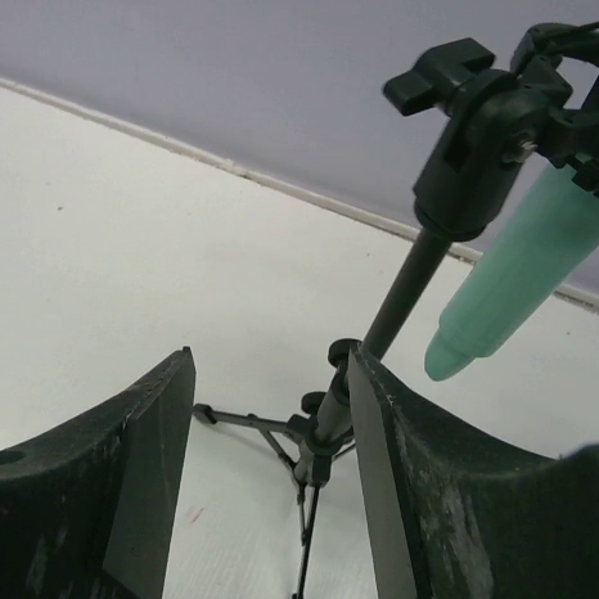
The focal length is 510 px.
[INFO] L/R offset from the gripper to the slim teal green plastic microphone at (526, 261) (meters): right: 0.099
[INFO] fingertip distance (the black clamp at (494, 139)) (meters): 0.085
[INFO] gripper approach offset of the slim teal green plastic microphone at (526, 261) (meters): 0.056
